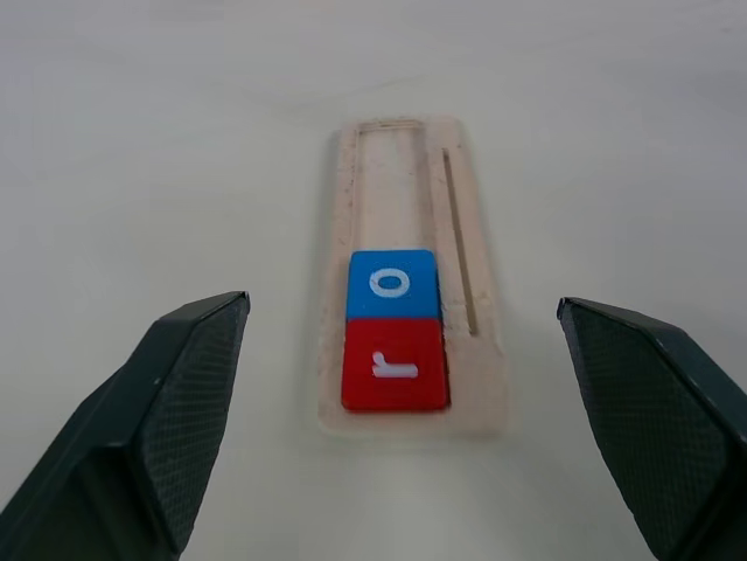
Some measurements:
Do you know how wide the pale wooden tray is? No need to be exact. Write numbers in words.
six centimetres
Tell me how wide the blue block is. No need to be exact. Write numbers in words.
three centimetres
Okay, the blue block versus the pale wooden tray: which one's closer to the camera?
the blue block
